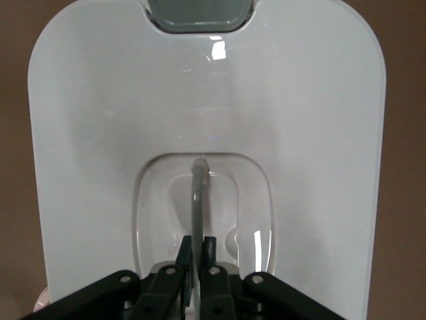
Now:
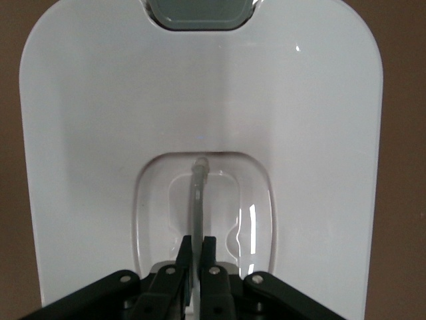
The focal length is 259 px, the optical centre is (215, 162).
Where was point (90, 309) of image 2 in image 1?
on the gripper
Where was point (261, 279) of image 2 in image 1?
on the gripper
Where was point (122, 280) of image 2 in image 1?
on the gripper
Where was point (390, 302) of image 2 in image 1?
out of view
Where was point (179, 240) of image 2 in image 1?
moved
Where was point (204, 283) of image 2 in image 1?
on the gripper
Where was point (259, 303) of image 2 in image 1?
on the gripper
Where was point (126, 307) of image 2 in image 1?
on the gripper
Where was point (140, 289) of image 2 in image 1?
on the gripper
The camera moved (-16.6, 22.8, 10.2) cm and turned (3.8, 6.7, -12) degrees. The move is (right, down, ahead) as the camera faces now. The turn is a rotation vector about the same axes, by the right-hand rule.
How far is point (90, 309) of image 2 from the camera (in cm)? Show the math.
In image 1: it moves with the camera, so can't triangulate
Depth by eye ≈ 9.4 cm
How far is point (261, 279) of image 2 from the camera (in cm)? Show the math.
In image 1: it moves with the camera, so can't triangulate
Depth by eye ≈ 11.1 cm
